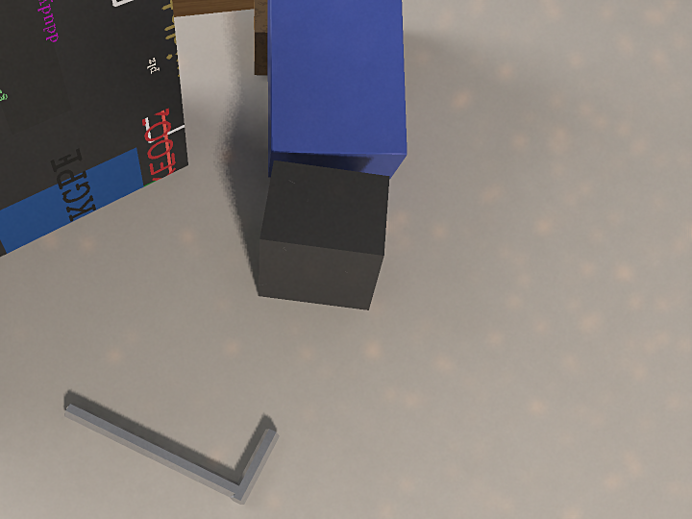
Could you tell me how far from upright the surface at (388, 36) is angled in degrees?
67
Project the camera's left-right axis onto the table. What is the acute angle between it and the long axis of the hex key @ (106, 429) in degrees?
24
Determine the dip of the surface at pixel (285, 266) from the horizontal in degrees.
90
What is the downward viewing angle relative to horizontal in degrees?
57
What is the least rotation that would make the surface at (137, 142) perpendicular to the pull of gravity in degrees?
90
